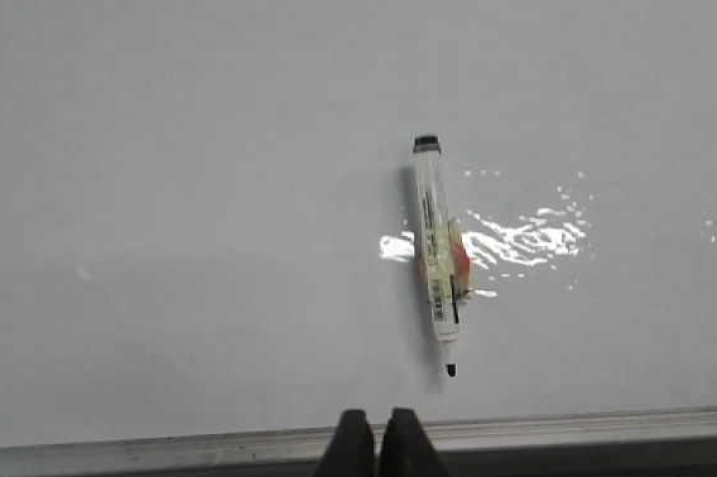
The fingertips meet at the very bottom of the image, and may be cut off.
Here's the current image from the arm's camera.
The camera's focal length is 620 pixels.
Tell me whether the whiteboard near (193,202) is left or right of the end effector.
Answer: Left
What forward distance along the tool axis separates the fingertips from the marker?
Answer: Roughly 229 mm
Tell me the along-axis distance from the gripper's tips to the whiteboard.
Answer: Roughly 253 mm
